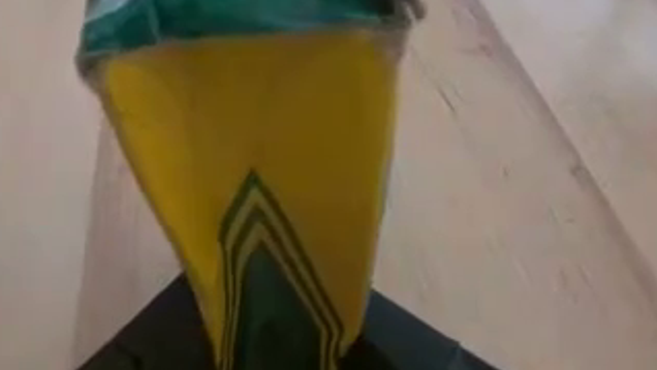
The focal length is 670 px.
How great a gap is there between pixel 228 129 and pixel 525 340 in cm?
11.9

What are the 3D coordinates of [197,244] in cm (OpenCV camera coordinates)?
(-1.3, 0.6, 6.5)

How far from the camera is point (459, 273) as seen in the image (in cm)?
17.0

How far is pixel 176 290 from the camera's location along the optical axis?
9.0 cm

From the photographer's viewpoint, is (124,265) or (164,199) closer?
(164,199)

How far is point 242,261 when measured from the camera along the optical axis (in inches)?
2.61

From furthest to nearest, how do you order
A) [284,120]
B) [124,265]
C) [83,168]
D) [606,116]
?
[606,116], [83,168], [124,265], [284,120]

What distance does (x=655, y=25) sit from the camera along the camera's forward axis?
0.268 m

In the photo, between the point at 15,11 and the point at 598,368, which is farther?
the point at 15,11

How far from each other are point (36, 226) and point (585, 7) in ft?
0.717

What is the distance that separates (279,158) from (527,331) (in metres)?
0.116

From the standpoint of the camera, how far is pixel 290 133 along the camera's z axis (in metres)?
0.061

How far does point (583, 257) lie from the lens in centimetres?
18.0

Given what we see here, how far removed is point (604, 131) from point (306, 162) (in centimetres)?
17.7

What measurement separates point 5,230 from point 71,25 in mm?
96

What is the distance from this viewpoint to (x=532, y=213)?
0.616 ft

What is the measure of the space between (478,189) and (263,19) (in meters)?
0.145

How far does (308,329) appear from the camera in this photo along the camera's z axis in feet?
0.237

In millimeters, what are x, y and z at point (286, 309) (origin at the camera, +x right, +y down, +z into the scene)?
(-5, 13, 70)

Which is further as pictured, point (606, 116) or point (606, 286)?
point (606, 116)

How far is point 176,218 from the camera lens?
0.063m

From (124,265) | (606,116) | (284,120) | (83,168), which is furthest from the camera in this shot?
(606,116)

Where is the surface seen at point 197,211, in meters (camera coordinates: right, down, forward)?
(-0.013, 0.003, 0.063)
